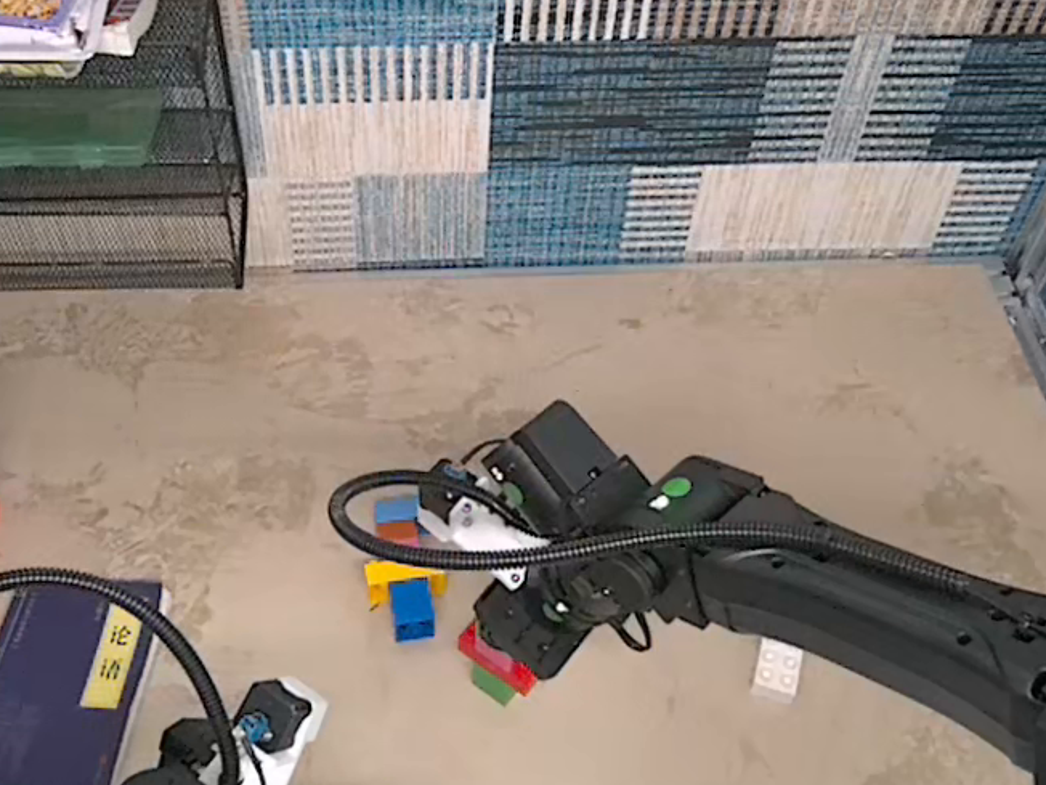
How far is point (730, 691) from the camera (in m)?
0.946
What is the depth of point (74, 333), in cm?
119.7
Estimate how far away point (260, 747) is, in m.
0.664
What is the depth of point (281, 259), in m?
1.255
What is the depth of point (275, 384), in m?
1.153
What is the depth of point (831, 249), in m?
1.273
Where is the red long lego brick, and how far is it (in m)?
(525, 681), 0.924 m
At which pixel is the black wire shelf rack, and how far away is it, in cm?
(119, 174), 117.5 cm
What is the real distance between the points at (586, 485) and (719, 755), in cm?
33.8
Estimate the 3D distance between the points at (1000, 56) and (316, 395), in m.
0.688
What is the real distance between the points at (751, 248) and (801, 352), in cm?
13.6
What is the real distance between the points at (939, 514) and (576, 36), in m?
0.522
